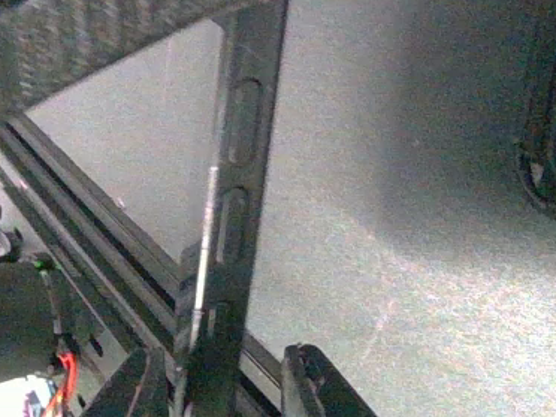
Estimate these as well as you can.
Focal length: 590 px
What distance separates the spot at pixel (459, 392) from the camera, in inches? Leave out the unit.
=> 6.3
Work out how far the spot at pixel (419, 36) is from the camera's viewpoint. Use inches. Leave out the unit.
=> 6.2
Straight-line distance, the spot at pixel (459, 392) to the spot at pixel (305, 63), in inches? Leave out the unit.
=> 4.1
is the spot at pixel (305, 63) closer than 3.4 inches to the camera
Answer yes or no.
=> No.
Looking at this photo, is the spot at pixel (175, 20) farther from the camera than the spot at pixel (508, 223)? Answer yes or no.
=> No.
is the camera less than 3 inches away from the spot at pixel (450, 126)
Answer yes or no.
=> No.
